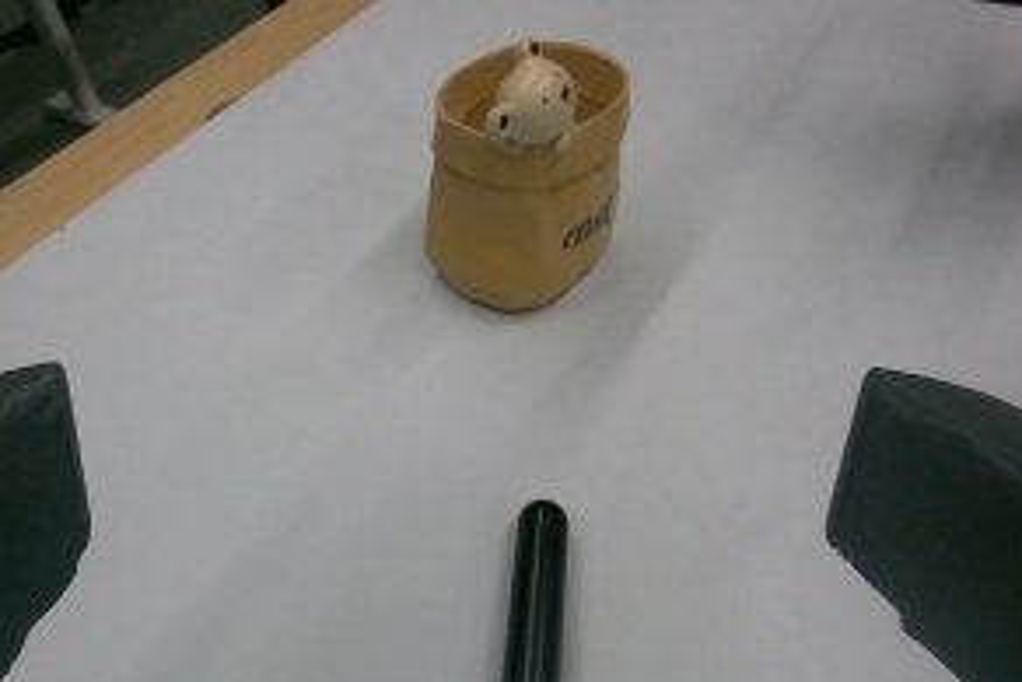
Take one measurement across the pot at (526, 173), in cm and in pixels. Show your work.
Actual span ~ 7.2 cm
Edges: (431, 167), (616, 183)
Apparent span = sqrt((616 - 431)**2 + (183 - 167)**2) = 186 px
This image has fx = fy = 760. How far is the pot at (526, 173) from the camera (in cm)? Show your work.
Distance = focal length * actual span / apparent span = 760 * 7.2 / 186 = 29.4 cm
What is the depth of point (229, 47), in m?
0.55
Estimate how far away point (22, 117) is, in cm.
180.9
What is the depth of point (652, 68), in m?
0.45
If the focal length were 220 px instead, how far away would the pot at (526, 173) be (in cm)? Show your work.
Distance = focal length * actual span / apparent span = 220 * 7.2 / 186 = 8.5 cm
